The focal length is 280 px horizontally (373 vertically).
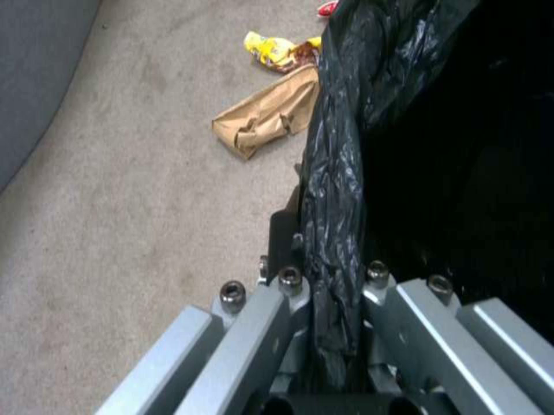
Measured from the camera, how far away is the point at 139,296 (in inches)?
16.76

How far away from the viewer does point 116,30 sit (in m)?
0.717

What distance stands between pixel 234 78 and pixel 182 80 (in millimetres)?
117

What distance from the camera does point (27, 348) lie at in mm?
414

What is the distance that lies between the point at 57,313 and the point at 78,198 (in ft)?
0.529

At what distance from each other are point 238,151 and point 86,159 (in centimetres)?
31.2

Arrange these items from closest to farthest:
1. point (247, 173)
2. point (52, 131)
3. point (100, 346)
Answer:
point (100, 346), point (247, 173), point (52, 131)

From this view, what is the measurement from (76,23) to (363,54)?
2.621 ft

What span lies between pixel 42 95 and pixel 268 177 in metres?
0.496

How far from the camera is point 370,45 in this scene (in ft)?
0.419

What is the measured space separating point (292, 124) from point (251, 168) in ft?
0.305

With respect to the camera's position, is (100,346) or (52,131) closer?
(100,346)

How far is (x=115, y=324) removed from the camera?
0.412 metres

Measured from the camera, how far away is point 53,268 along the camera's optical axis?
46.3cm

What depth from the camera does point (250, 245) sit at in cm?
43.5

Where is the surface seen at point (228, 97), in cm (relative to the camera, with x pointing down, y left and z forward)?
(-17.6, 9.7, 57.3)

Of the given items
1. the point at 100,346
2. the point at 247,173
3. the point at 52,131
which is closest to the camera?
the point at 100,346

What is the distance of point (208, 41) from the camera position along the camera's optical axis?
0.656 metres

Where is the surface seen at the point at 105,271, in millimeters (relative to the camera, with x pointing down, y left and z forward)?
(70, 272, 450)

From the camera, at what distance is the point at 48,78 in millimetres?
588

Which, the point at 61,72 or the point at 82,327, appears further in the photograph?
the point at 61,72

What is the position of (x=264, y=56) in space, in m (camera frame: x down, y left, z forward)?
(-0.241, 0.023, 0.578)

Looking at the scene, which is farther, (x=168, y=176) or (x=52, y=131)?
(x=52, y=131)
